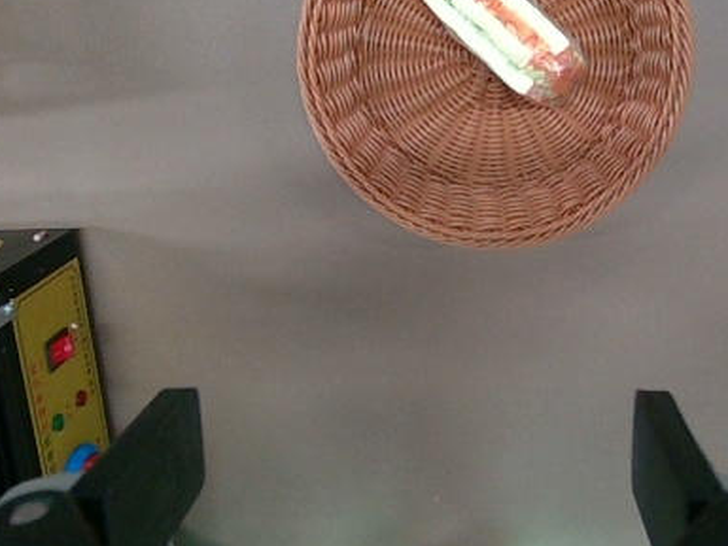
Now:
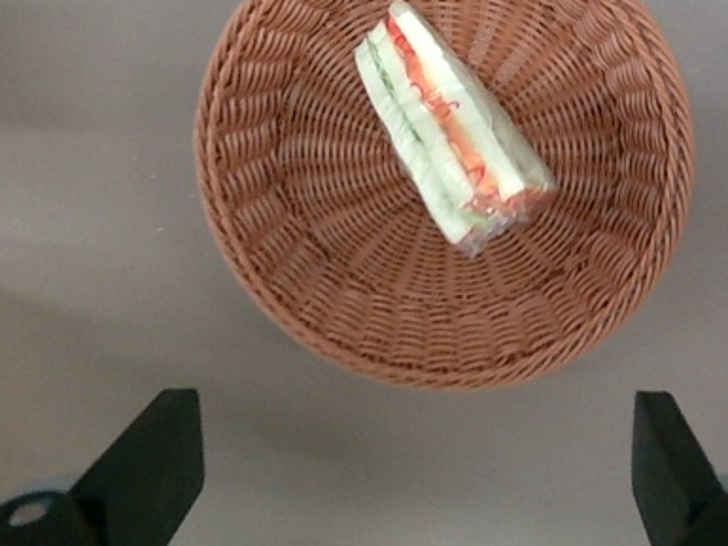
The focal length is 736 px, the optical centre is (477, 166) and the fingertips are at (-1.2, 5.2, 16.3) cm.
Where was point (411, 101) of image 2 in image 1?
[468, 3]
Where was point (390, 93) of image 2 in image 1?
[449, 3]
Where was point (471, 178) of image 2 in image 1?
[528, 44]
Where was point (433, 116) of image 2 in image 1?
[488, 9]
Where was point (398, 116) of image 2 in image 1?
[459, 17]
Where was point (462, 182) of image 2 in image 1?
[521, 47]
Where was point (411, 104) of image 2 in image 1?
[469, 6]
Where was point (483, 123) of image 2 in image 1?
[528, 7]
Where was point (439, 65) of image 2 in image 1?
out of view
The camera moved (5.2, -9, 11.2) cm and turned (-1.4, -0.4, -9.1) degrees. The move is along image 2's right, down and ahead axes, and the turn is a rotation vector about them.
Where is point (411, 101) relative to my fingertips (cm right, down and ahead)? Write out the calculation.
In image 1: (468, 3)
Lens distortion: small
With the camera's turn undone = (468, 3) rotated by (1.4, 0.4, 9.1) degrees = (501, -15)
Shift in y = -15 - 101 = -116 px
Pixels from centre = -15 - 166 = -181 px
Depth = (focal length * move down - pixels from centre * move ahead) / shift = (736 * (-9) - (-181) * 11.2) / (-116) = (-6624 - (-2027.2)) / (-116) = -4596.8 / (-116) = 39.6 cm
Right of the camera = (x - centre x) * depth / focal length = (411 - 477) * 39.6 / 736 = -3.6 cm
Down from the camera = (y - centre y) * depth / focal length = (101 - 166) * 39.6 / 736 = -3.5 cm
From the fingertips = (right, down, depth) - fingertips = (-3.6, -3.5, 39.6) - (-1.2, 5.2, 16.3) = (-2.4, -8.7, 23.3) cm
Between the fingers? no
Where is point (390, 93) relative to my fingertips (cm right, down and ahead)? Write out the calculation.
In image 1: (449, 3)
Lens distortion: small
With the camera's turn undone = (449, 3) rotated by (1.4, 0.4, 9.1) degrees = (482, -18)
Shift in y = -18 - 93 = -111 px
Pixels from centre = -18 - 166 = -184 px
Depth = (focal length * move down - pixels from centre * move ahead) / shift = (736 * (-9) - (-184) * 11.2) / (-111) = (-6624 - (-2060.8)) / (-111) = -4563.2 / (-111) = 41.1 cm
Right of the camera = (x - centre x) * depth / focal length = (390 - 477) * 41.1 / 736 = -4.9 cm
Down from the camera = (y - centre y) * depth / focal length = (93 - 166) * 41.1 / 736 = -4.1 cm
From the fingertips = (right, down, depth) - fingertips = (-4.9, -4.1, 41.1) - (-1.2, 5.2, 16.3) = (-3.7, -9.3, 24.8) cm
Between the fingers? no
